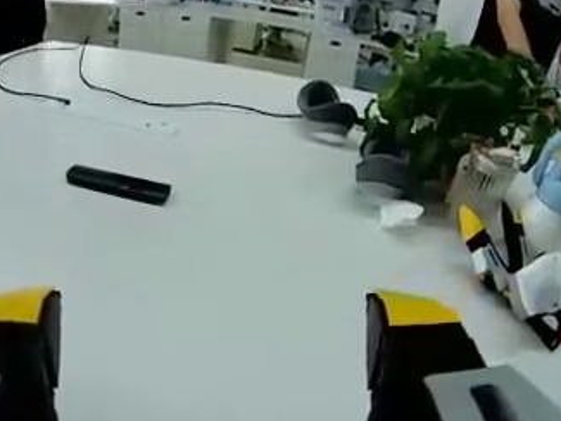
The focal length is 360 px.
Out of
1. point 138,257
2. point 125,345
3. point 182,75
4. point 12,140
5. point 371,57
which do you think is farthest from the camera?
point 371,57

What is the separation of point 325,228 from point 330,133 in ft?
1.139

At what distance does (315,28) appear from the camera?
2.215 meters

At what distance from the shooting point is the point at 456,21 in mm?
2038

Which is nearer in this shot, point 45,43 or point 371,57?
point 45,43

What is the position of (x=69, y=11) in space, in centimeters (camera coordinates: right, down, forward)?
(-164.4, -153.4, 219.7)

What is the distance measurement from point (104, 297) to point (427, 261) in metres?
0.407

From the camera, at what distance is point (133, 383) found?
259 mm

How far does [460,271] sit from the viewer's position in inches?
18.78

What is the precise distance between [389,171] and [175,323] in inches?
14.80

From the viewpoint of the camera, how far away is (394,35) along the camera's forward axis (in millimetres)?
2352

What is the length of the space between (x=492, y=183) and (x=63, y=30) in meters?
2.973

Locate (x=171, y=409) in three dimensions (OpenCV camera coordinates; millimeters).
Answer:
(-76, 164, 252)

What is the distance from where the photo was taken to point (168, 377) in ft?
0.902

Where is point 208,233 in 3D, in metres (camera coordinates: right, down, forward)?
(-0.087, 0.029, 0.438)

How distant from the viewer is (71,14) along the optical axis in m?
2.236

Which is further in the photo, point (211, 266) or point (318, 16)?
point (318, 16)

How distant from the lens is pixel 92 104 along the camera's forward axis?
66.7 centimetres

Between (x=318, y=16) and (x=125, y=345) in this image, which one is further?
(x=318, y=16)

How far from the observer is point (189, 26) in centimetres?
218.1

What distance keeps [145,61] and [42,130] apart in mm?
573

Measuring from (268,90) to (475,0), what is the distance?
1.747m

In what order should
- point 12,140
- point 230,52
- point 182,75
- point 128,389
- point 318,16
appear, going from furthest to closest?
point 230,52, point 318,16, point 182,75, point 12,140, point 128,389
